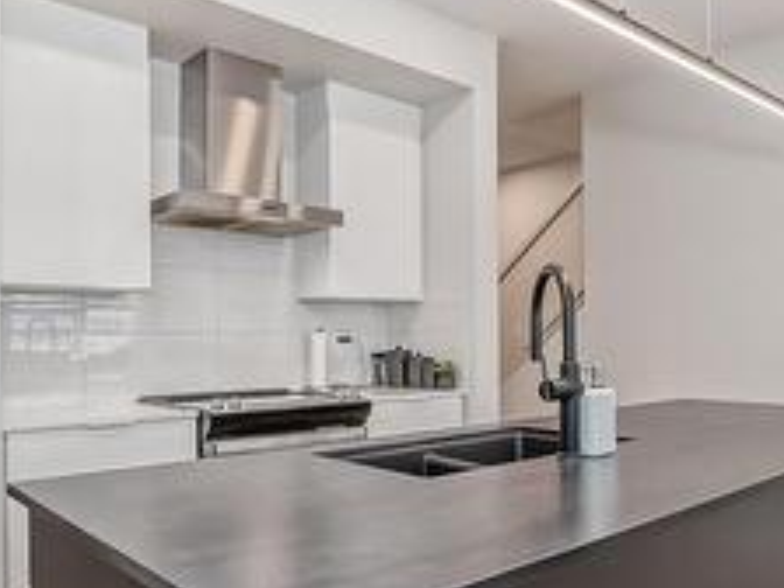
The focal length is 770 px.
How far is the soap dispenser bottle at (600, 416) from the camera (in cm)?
187.0
